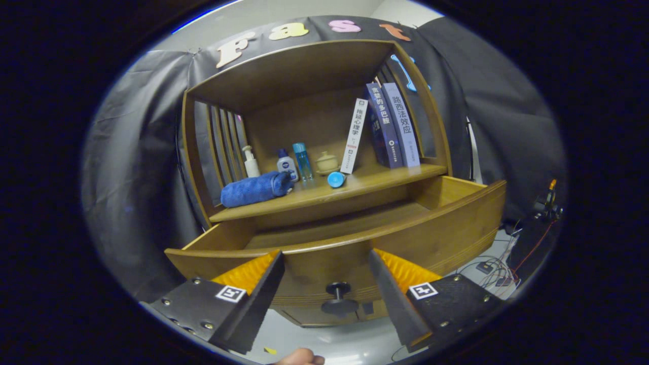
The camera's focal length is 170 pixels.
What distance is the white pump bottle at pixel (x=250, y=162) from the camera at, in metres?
0.518 m.
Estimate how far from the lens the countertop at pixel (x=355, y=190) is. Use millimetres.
284 mm.
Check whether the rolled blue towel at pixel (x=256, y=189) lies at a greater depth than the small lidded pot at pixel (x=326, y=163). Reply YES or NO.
NO.
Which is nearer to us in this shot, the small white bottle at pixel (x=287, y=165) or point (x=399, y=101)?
Point (x=399, y=101).
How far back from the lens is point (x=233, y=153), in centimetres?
47.5 cm.
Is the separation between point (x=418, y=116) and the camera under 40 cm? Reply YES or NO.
NO.
